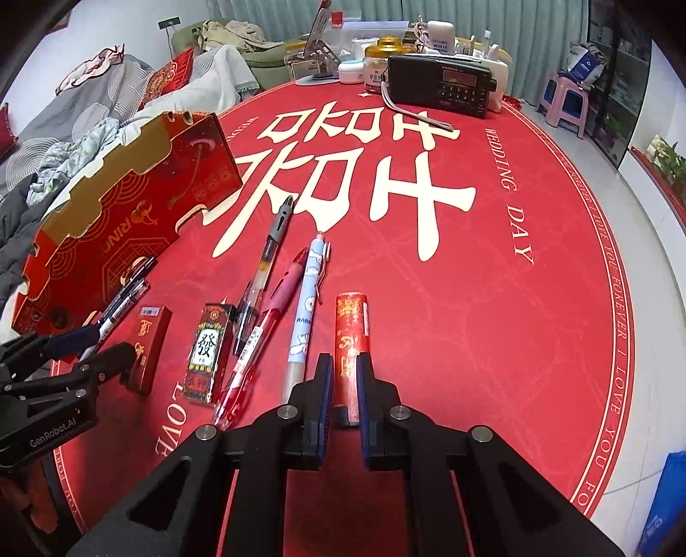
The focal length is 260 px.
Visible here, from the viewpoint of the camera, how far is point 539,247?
0.172 metres

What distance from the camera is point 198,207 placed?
221 mm

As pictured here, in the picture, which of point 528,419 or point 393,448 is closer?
point 393,448

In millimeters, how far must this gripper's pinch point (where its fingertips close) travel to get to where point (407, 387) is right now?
36

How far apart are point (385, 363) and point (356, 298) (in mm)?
41

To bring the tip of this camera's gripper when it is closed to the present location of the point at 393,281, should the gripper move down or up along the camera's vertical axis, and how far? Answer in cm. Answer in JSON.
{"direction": "up", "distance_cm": 4.4}

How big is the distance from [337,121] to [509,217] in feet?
0.855

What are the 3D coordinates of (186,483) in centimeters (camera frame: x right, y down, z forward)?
(-3.8, 4.6, 4.3)

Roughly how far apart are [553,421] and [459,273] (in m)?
0.118

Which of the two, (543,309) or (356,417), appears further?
(543,309)

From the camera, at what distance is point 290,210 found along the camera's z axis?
205mm

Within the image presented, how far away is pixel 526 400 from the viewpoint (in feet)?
0.388

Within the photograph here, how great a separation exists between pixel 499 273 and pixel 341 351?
0.399ft

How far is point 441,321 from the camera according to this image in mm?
151

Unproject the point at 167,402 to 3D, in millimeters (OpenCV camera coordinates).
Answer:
(-121, 74, 138)

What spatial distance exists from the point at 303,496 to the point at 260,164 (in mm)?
312

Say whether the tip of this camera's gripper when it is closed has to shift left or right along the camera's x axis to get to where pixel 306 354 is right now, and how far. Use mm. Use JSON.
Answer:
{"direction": "left", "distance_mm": 24}

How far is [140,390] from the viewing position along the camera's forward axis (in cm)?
13.3

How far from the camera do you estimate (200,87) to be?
2.857ft

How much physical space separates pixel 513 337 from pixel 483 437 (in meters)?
0.103

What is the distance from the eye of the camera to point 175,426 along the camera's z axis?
129 mm

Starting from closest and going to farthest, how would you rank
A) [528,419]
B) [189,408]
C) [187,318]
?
[528,419] → [189,408] → [187,318]

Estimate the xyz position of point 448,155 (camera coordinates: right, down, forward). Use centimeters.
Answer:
(11.1, -15.0, 24.4)

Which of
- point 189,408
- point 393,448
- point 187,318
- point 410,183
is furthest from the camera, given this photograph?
point 410,183

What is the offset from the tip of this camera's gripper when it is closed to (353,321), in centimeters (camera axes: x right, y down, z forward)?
(0.3, -2.1, 1.7)

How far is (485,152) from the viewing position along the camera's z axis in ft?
0.808
